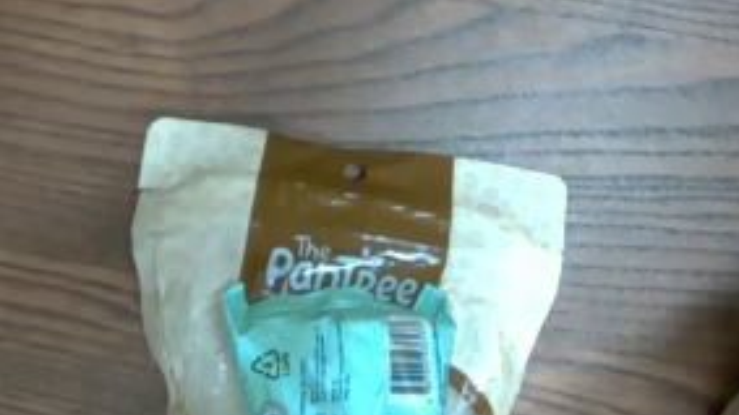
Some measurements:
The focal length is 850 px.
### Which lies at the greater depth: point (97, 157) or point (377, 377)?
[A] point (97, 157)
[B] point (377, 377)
A

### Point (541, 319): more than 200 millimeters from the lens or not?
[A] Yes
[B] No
A

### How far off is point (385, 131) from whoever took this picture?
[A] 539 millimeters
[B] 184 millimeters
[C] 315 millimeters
C

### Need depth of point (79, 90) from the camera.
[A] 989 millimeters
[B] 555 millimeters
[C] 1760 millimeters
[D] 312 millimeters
D

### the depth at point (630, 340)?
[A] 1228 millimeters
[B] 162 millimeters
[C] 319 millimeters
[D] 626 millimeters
C

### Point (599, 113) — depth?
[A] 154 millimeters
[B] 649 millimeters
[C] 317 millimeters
C

